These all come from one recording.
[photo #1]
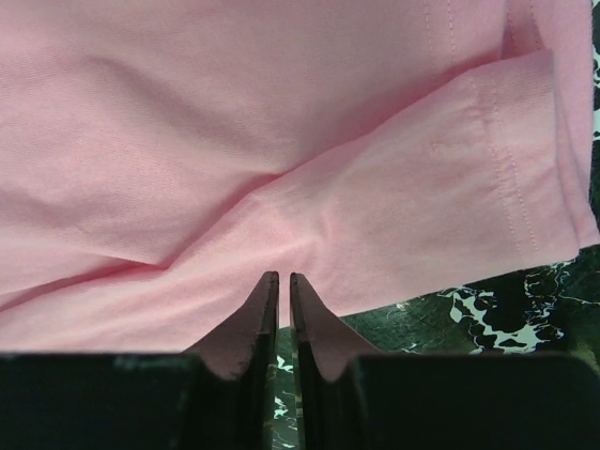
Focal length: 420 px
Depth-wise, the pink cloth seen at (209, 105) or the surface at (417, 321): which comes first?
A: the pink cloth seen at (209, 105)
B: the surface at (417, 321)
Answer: A
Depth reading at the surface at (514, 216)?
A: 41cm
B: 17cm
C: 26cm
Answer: B
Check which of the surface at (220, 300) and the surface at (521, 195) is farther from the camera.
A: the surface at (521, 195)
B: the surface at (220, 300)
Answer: B
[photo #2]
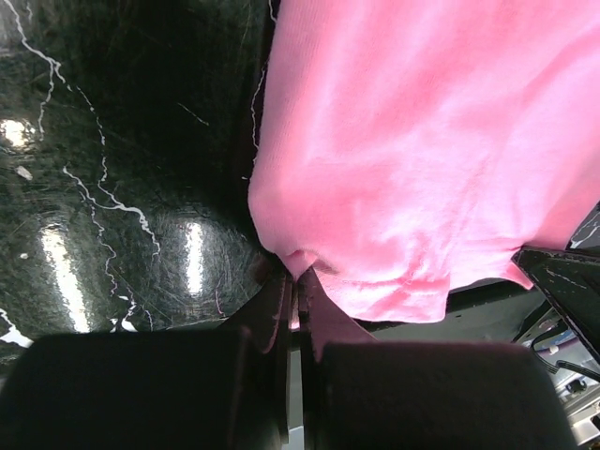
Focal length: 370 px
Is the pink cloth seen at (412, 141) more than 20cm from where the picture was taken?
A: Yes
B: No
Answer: B
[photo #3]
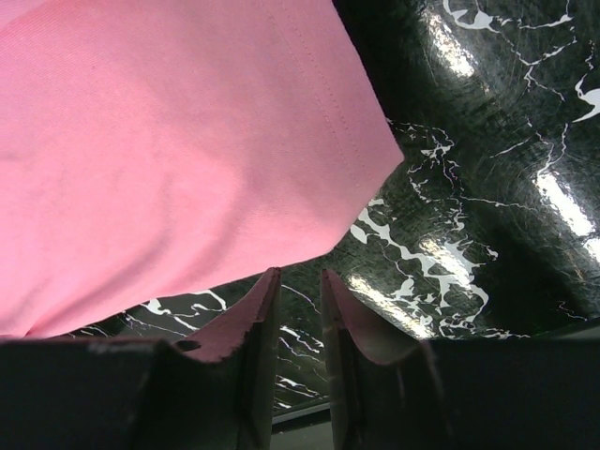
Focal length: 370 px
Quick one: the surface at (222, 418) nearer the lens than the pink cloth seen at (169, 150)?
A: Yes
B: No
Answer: A
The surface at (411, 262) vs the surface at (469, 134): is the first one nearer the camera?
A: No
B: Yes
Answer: A
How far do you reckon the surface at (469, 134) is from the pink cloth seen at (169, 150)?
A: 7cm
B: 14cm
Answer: B
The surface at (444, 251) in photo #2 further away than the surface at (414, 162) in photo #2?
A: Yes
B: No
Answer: A
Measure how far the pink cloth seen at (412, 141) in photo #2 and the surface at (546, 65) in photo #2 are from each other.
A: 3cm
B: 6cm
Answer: B
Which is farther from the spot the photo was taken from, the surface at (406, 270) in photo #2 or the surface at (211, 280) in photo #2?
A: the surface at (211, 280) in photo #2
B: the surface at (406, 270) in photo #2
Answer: B
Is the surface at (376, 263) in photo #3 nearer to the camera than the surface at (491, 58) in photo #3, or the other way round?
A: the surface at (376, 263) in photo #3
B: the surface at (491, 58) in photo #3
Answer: B
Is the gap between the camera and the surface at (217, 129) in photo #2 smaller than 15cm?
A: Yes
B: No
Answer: A
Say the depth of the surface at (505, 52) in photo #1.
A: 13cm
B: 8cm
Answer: A
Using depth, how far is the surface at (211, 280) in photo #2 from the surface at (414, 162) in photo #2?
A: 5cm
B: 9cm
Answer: B
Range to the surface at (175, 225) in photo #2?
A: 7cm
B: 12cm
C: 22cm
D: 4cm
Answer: B
